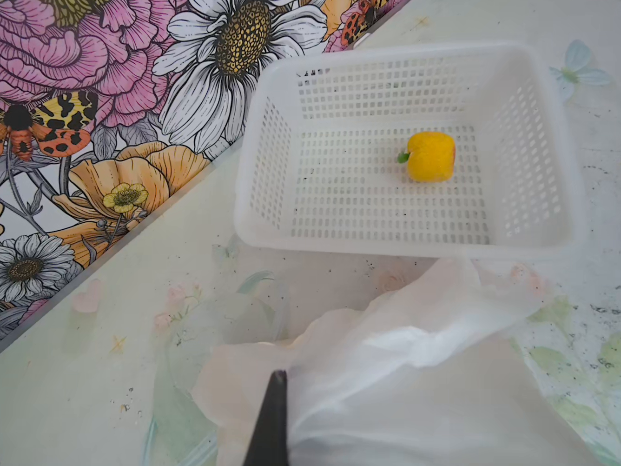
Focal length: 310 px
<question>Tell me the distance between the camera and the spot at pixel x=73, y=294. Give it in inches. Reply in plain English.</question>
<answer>Depth: 18.8 inches.</answer>
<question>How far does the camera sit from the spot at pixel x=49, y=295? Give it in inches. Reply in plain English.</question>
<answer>Around 19.8 inches.</answer>
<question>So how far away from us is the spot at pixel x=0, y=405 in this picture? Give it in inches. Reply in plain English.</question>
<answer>That's 17.2 inches.</answer>
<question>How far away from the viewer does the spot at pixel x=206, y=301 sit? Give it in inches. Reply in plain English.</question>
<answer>Approximately 17.4 inches.</answer>
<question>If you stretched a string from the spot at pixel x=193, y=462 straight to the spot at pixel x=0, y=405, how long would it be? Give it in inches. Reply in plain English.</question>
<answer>Straight line: 12.3 inches.</answer>
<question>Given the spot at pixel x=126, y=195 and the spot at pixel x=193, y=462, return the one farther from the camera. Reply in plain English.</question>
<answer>The spot at pixel x=126, y=195 is deeper.</answer>
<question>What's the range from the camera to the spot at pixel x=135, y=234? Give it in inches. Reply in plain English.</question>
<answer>Somewhere near 20.1 inches.</answer>
